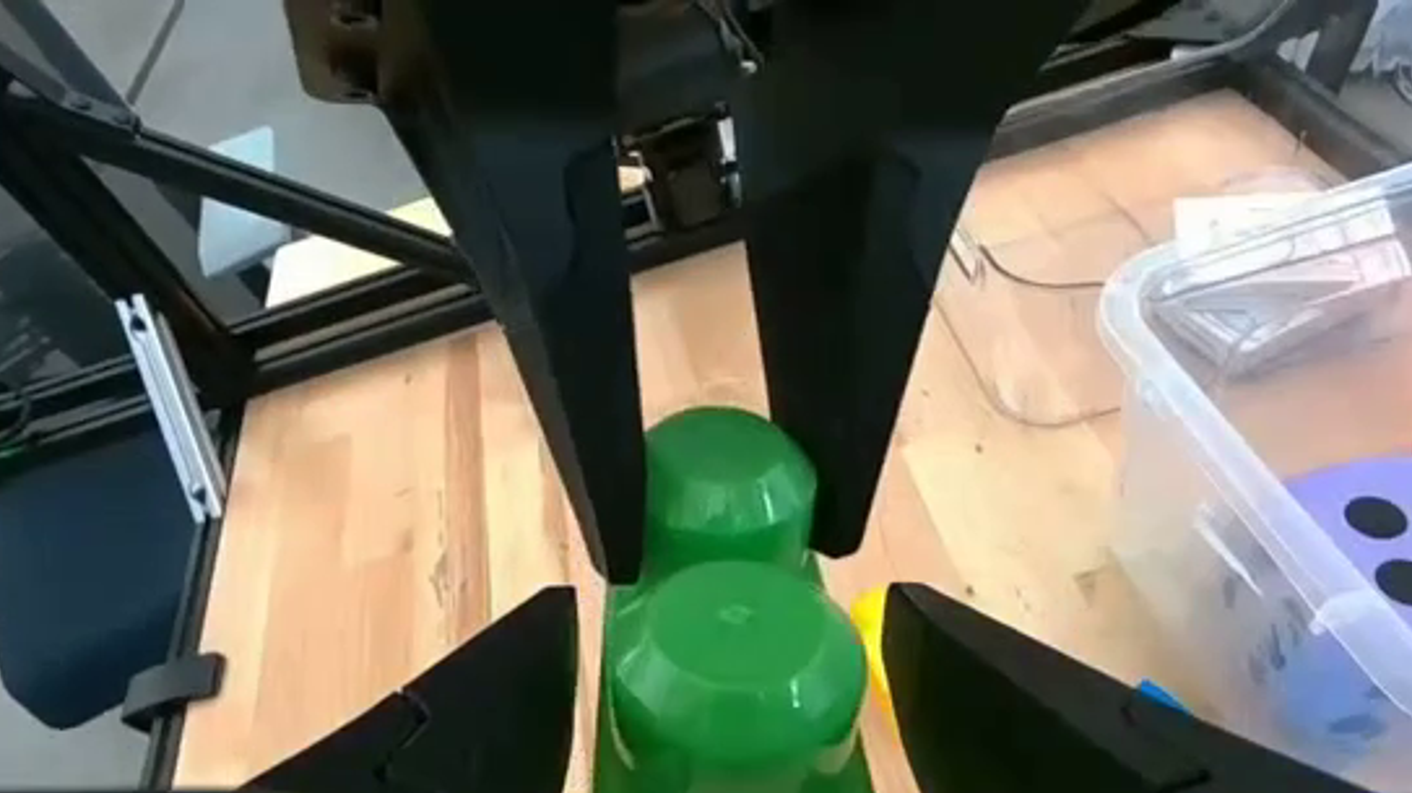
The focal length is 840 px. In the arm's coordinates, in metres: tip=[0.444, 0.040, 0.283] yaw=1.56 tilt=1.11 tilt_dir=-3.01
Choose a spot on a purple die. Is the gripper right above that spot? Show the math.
Purple die: pixel (1397, 562)
Spot straight below the gripper: (727, 616)
Gap right in the image ≈ 0.188 m
Gap up in the image ≈ 0.101 m
Image right, in the arm's axes = (cos(yaw), sin(yaw)) = (cos(1.56), sin(1.56)) = (0.011, 1.000)
Image up, in the arm's axes = (-sin(yaw), cos(yaw)) = (-1.000, 0.011)
Move = gap right × image right + gap up × image up = 0.188 × (0.011, 1.000) + 0.101 × (-1.000, 0.011) = (-0.099, 0.189) m
New position = tip + move = (0.444, 0.040) + (-0.099, 0.189) = (0.345, 0.229) m
Distance to move = √((-0.099)² + 0.189²) = 0.213 m
Lined up (within 0.02 m)? 0.213 ≥ 0.02, so no
